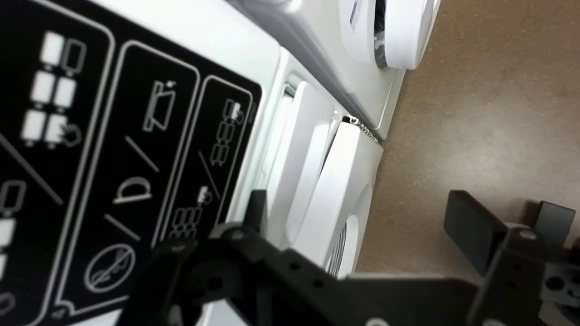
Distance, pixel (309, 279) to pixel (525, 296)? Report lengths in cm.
~5.2 centimetres
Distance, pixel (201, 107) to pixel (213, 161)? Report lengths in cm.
~2.8 centimetres
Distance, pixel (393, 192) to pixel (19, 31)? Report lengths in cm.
~105.5 centimetres
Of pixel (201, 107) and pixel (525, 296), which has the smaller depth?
Pixel (525, 296)
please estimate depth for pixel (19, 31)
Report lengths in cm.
~8.4 centimetres
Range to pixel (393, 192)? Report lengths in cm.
~105.7 centimetres
